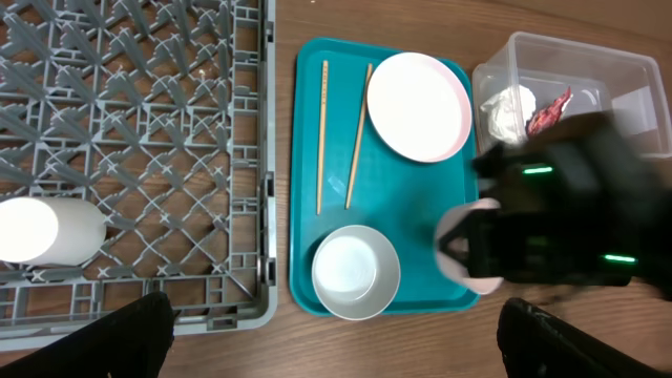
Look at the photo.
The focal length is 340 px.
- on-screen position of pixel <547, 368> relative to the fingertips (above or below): below
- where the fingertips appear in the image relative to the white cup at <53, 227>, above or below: below
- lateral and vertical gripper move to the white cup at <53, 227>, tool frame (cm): 25.7 left / 9.3 down
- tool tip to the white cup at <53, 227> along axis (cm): 18.8
